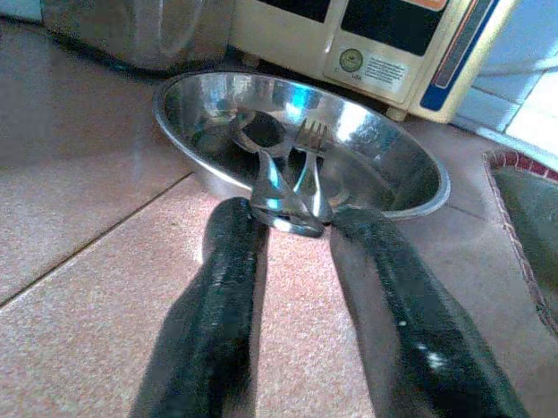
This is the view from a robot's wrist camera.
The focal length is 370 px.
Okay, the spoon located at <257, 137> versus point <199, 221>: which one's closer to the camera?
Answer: Point <199, 221>
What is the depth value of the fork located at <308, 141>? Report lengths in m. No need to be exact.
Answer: 0.24 meters
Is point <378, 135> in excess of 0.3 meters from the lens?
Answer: No
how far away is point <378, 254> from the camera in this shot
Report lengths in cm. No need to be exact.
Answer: 7 centimeters
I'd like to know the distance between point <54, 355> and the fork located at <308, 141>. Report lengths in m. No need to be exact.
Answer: 0.18 meters
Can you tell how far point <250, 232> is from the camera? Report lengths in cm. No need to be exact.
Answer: 9 centimeters
